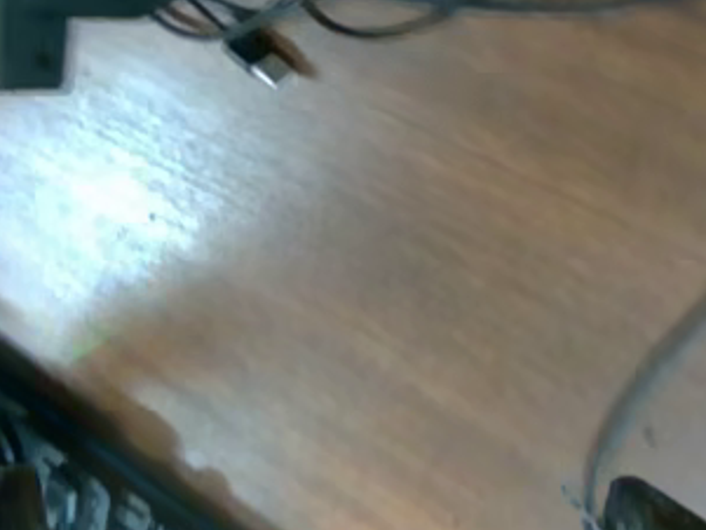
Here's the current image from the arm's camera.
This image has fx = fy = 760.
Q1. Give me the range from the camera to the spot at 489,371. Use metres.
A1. Roughly 0.310 m

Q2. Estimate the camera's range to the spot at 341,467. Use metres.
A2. Roughly 0.368 m

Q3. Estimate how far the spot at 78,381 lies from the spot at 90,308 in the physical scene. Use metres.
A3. Roughly 0.055 m

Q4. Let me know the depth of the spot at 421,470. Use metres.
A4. Roughly 0.344 m

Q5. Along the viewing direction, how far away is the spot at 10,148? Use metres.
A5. Roughly 0.417 m

